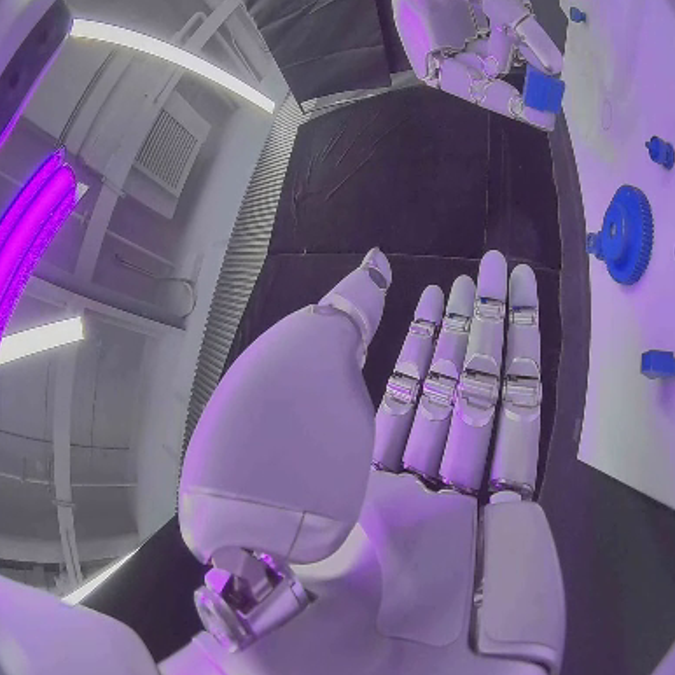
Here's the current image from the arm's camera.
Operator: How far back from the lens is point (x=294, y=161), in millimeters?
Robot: around 1173 mm
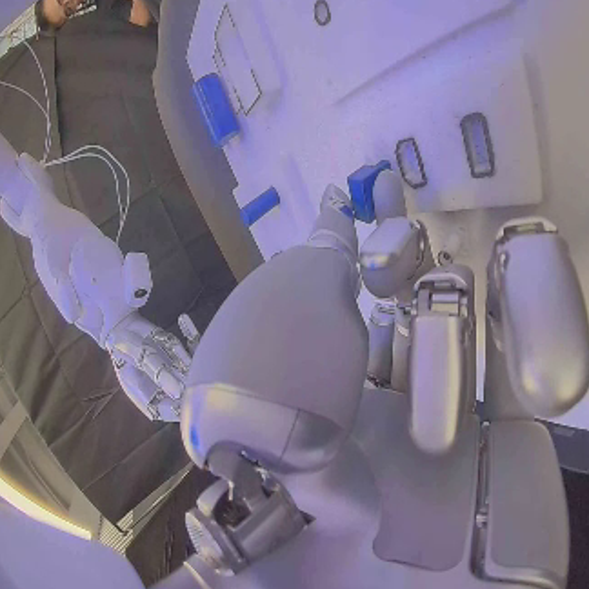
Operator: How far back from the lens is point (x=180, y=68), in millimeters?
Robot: around 301 mm
